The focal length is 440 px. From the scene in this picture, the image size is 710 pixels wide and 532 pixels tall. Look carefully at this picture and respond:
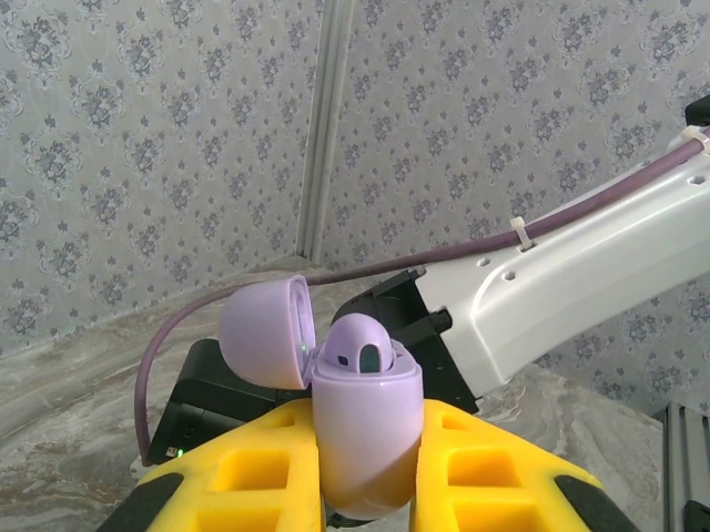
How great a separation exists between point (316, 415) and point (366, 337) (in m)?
0.02

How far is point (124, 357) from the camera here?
0.56 metres

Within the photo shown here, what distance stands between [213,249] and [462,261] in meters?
0.63

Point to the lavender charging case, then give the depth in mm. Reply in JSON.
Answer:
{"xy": [366, 382], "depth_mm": 75}

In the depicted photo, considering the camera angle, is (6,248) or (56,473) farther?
(6,248)

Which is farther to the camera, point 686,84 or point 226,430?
point 686,84

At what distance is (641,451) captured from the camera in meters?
0.56

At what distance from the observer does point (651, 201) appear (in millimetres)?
201

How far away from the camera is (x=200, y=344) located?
0.778ft

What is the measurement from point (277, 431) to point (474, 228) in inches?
29.13

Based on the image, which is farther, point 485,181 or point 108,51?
point 485,181

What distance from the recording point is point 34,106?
1.589 feet

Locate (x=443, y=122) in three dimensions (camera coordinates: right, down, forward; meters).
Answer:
(0.145, -0.253, 0.761)

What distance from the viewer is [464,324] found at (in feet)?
0.67

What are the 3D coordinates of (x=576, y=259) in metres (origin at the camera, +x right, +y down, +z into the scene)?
(0.101, -0.003, 0.204)

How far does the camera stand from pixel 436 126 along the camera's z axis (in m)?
0.77

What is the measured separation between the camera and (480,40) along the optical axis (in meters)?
0.69

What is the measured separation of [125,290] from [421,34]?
2.099 ft
